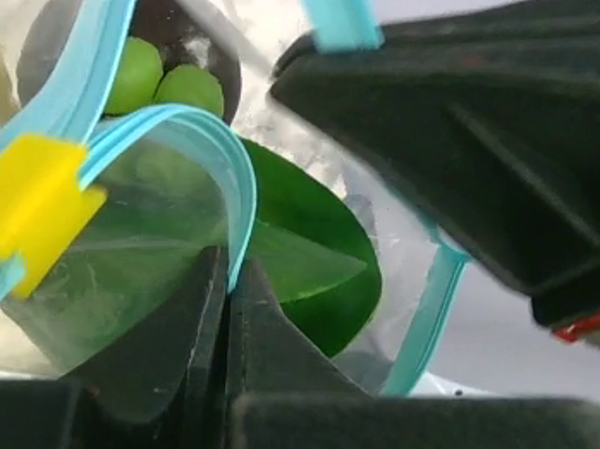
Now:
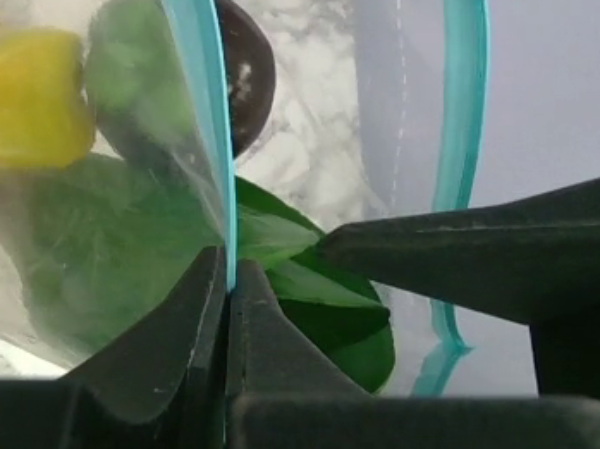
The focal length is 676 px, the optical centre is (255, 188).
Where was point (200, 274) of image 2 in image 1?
on the gripper
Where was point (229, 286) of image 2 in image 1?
on the gripper
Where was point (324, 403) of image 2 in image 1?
on the gripper
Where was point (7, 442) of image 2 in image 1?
on the gripper
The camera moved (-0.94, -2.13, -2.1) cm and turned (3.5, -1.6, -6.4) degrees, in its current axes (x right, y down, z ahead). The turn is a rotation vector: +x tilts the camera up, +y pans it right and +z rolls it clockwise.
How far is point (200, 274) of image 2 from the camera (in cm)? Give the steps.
Same point in image 1: it moves with the camera, so can't triangulate
Depth ≈ 12.6 cm
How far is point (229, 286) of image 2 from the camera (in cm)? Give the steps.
Same point in image 1: it moves with the camera, so can't triangulate
Depth ≈ 12.1 cm
